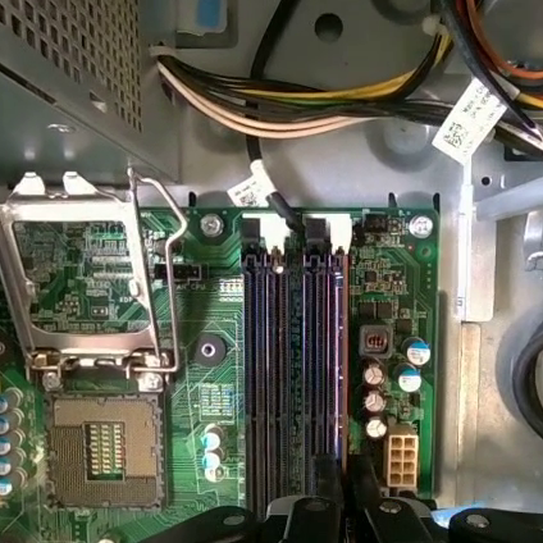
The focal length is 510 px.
which is tinier in reality, the cream power connector at 400,455 or the empty processor socket at 110,447?
the cream power connector

Determine whether the green motherboard at 206,295 is down or up from the cream power connector at 400,455 in the image.
up

From the camera's view, to reach the empty processor socket at 110,447, which way must the green motherboard at 206,295 travel horizontally?
left

right or left: where does the green motherboard at 206,295 have to go to get to the cream power connector at 400,455?
right

vertically in the picture, does the empty processor socket at 110,447 go down or up to reach the green motherboard at 206,295?
up

